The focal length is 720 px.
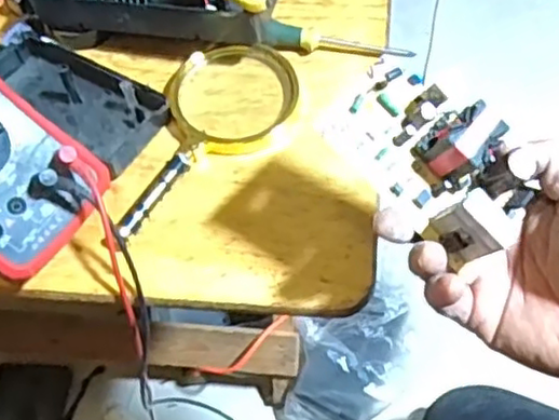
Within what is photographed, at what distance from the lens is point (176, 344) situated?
0.898 meters

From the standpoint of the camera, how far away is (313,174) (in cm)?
47.9

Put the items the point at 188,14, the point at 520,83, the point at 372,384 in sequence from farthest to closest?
the point at 520,83 → the point at 372,384 → the point at 188,14

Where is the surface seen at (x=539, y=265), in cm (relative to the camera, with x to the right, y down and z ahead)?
(13.7, 2.9, 37.2)

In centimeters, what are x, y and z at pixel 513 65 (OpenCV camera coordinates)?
(39.6, -24.5, 118.1)

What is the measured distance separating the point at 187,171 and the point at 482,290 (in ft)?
0.686

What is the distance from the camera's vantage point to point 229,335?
87.2 centimetres

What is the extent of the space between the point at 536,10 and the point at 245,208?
95.1 cm

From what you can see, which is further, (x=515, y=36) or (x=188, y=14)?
(x=515, y=36)

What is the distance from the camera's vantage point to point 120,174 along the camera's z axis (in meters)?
0.488

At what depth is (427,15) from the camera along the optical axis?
122.4cm

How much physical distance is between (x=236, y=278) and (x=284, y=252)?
0.109 feet

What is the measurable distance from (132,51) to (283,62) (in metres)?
0.118

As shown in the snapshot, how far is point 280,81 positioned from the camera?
0.512 metres

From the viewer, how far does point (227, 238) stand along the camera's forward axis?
46.4 centimetres

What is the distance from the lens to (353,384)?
2.783 ft

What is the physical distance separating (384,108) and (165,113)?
0.183m

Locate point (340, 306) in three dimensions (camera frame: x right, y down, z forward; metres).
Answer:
(0.037, 0.058, 0.439)

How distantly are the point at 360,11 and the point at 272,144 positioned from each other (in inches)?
5.01

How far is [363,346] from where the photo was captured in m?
0.860

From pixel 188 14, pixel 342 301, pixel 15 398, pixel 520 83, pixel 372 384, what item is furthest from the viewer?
pixel 520 83

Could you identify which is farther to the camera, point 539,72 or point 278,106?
point 539,72

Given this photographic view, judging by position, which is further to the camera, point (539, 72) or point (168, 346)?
point (539, 72)
